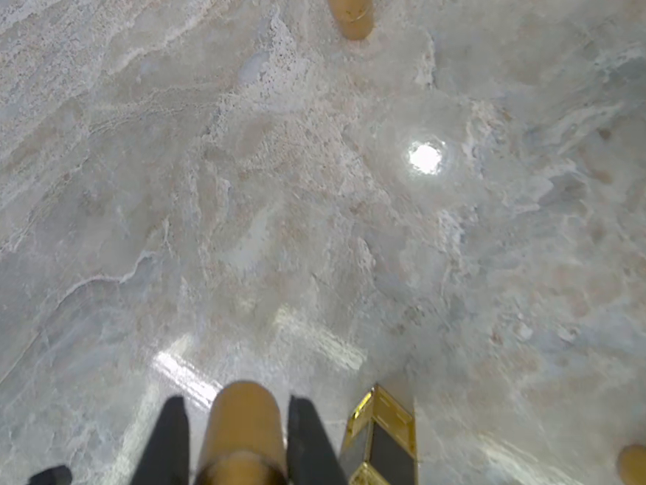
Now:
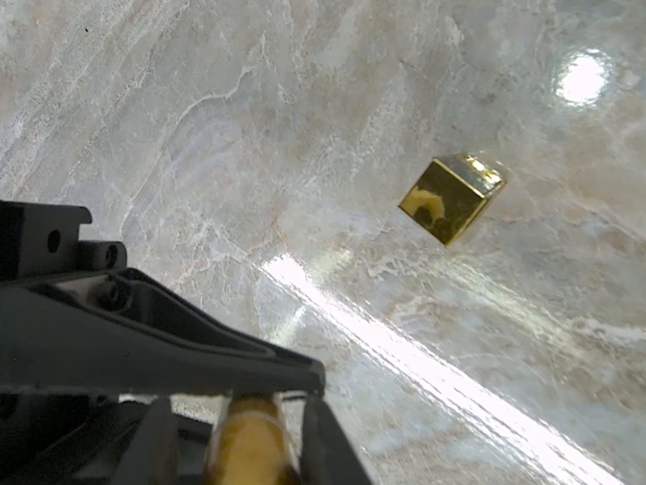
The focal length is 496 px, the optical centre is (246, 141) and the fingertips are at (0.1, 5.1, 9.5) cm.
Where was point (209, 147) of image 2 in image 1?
[97, 336]
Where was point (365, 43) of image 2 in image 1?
[277, 250]
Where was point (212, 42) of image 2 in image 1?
[107, 216]
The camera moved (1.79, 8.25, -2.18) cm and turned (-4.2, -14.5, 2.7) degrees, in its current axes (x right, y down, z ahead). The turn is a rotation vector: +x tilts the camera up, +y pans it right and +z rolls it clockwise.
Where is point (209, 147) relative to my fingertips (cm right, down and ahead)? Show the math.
In image 1: (97, 336)
Lens distortion: small, but non-square pixels can throw off triangulation
Depth by eye: about 33.2 cm
Right of the camera = (x - centre x) * depth / focal length = (209 - 246) * 33.2 / 496 = -2.5 cm
Down from the camera = (y - centre y) * depth / focal length = (147 - 141) * 33.2 / 496 = 0.4 cm
From the fingertips = (right, down, depth) - fingertips = (-2.5, 0.4, 33.2) - (0.1, 5.1, 9.5) = (-2.6, -4.7, 23.7) cm
If I closed now, would that point be between the fingertips? no
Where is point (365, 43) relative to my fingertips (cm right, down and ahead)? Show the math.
In image 1: (277, 250)
Lens distortion: small, but non-square pixels can throw off triangulation
Depth by eye: about 27.4 cm
Right of the camera: about 6.6 cm
Down from the camera: about -5.0 cm
From the fingertips = (right, down, depth) - fingertips = (6.6, -5.0, 27.4) - (0.1, 5.1, 9.5) = (6.5, -10.1, 17.9) cm
If I closed now, would that point be between the fingertips? no
